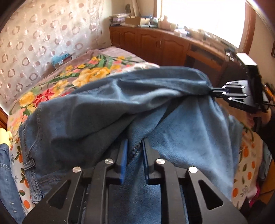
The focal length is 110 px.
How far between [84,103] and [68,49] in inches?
78.02

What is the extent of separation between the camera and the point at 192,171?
61 mm

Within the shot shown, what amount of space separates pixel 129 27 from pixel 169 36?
0.70 m

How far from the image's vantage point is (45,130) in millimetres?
120

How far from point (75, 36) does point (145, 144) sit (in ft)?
6.83

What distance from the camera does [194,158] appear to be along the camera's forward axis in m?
0.12

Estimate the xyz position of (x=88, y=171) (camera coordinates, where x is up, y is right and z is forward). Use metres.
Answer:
(-0.042, -0.036, 0.068)

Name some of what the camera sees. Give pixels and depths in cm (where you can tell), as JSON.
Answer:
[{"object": "dark sleeve", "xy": [268, 131]}, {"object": "pants", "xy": [107, 110], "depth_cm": 12.9}]

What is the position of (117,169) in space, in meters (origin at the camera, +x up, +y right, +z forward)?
(-0.038, -0.013, 0.070)

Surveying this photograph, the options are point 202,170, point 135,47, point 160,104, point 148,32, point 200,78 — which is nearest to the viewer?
point 202,170

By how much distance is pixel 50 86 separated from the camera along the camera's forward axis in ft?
2.41

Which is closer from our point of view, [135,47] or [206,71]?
[206,71]

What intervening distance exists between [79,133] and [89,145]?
0.02 metres

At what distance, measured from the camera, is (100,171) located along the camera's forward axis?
0.208 ft

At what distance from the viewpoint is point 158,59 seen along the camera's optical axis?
4.476 ft

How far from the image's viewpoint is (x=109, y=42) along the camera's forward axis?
1.72 metres

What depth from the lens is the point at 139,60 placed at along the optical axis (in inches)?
37.80

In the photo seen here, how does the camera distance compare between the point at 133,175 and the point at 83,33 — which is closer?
the point at 133,175
